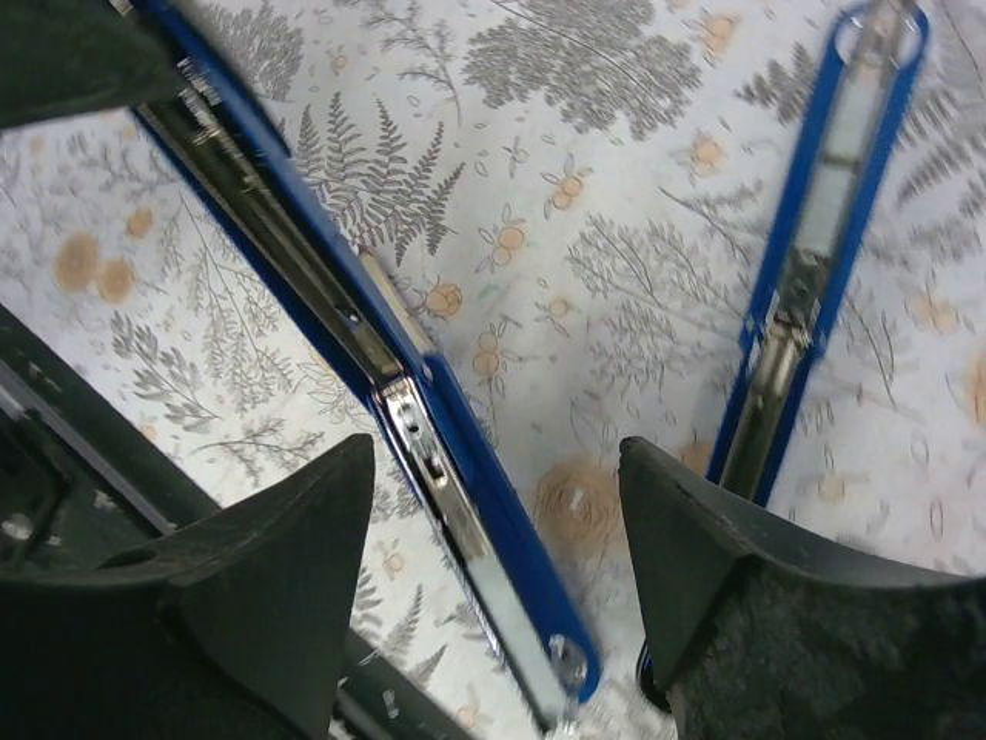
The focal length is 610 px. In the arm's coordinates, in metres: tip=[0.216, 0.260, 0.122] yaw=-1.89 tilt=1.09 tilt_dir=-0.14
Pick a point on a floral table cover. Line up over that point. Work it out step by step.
Floral table cover: pixel (560, 170)
Going straight down, the gripper lands at: (589, 469)
Error right in the picture ≈ -0.009 m
Error up in the picture ≈ 0.139 m
Picture right, in the arm's axes = (cos(yaw), sin(yaw)) = (cos(-1.89), sin(-1.89)) = (-0.314, -0.949)
Picture up, in the arm's axes = (-sin(yaw), cos(yaw)) = (0.949, -0.314)
Move = error right * picture right + error up * picture up = -0.009 * (-0.314, -0.949) + 0.139 * (0.949, -0.314) = (0.135, -0.035) m
Goal = tip + move = (0.216, 0.260) + (0.135, -0.035) = (0.351, 0.225) m
Length of the move = sqrt(0.135^2 + (-0.035)^2) = 0.139 m
Lined up before moving (within 0.02 m)? 0.139 >= 0.02, so no
